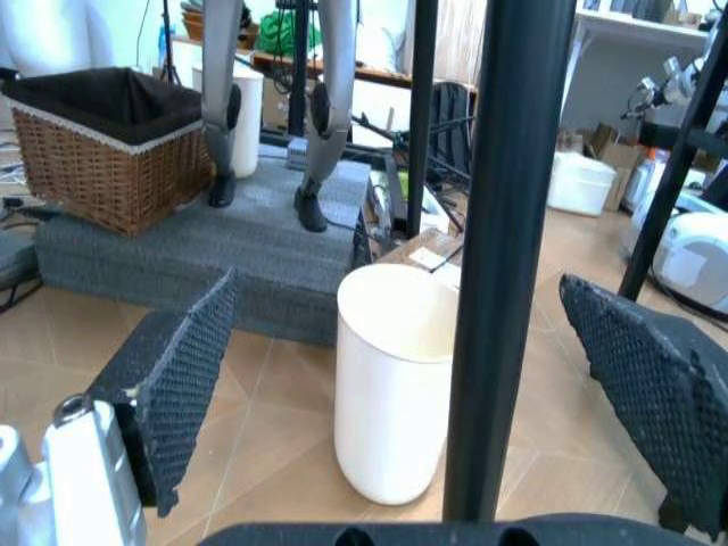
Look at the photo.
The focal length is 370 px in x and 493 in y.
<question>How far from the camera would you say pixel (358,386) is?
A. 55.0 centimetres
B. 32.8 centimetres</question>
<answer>A.</answer>
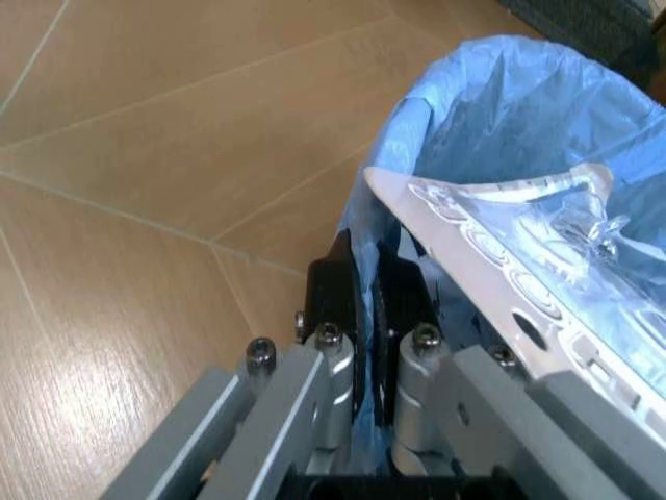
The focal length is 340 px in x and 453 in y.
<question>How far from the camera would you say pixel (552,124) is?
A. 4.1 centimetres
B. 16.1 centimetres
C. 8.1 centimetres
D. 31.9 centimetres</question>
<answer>B.</answer>
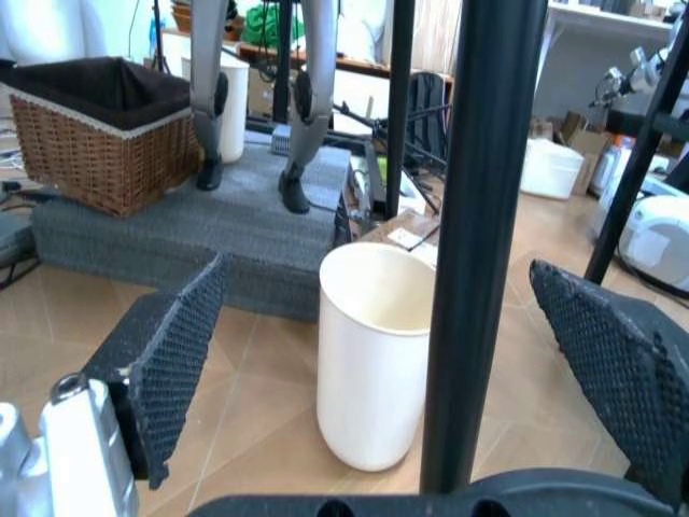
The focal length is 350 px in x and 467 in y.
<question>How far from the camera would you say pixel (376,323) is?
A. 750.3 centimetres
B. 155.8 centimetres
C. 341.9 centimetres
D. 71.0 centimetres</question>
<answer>D.</answer>
